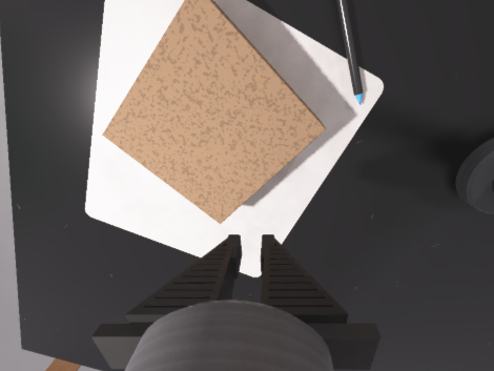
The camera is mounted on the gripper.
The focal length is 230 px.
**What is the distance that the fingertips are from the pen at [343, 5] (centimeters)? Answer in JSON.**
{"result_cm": 20.3}

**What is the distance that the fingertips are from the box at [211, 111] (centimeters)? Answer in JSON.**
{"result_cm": 11.8}

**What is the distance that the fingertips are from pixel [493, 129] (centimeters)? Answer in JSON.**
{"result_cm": 27.3}

